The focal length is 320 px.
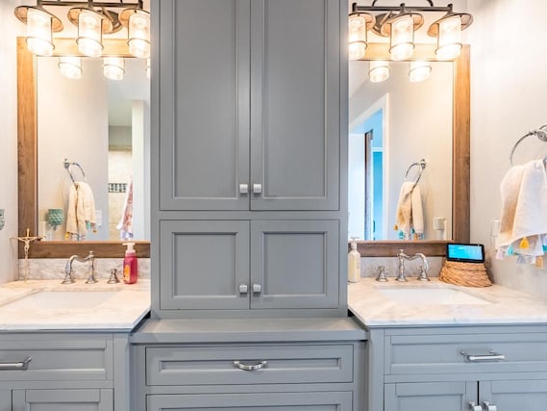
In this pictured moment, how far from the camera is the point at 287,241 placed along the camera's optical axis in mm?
1314

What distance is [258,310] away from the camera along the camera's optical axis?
4.29 ft

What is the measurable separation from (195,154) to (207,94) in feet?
0.81

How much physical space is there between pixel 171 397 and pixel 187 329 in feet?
0.79

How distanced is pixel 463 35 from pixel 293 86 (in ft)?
4.11

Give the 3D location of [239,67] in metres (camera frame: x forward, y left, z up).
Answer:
(1.28, 0.14, 0.56)

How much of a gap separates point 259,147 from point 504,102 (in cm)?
126

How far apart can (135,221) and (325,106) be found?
118cm

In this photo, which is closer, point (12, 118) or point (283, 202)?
point (283, 202)

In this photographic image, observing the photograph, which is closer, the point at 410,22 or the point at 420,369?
the point at 420,369

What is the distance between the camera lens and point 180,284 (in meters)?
1.29

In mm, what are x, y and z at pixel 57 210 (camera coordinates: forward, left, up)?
(1712, 1183, -26)

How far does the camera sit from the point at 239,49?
1.28 metres

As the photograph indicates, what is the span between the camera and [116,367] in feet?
3.62

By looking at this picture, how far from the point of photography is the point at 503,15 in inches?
62.8

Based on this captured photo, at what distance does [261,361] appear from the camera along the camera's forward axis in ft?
3.87

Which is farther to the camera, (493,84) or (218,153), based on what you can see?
(493,84)

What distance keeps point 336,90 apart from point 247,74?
1.22 ft

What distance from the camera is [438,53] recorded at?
1721 millimetres

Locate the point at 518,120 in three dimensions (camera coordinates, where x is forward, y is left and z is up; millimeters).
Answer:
(1498, -1150, 397)

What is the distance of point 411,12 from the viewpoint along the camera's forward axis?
1670mm
